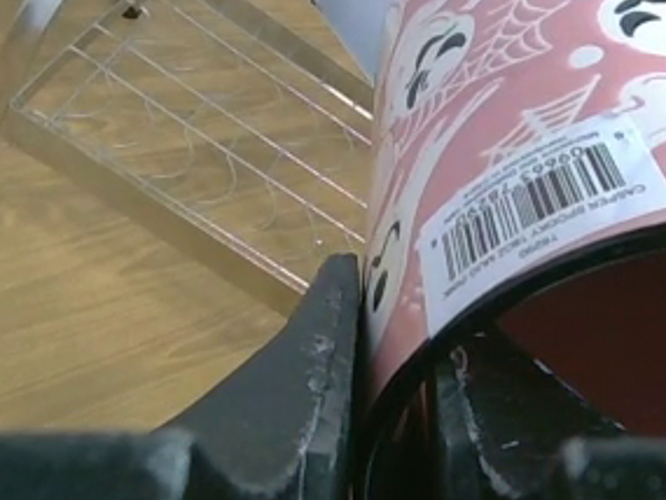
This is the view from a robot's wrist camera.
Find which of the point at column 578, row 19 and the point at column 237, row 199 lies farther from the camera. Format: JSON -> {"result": "point at column 237, row 199"}
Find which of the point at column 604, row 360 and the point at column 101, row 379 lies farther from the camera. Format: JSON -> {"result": "point at column 101, row 379"}
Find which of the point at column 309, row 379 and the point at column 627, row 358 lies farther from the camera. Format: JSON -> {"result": "point at column 627, row 358"}
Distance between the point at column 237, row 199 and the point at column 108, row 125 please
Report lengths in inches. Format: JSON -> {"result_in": 4.7}
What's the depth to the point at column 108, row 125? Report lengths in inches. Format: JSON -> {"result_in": 29.4}
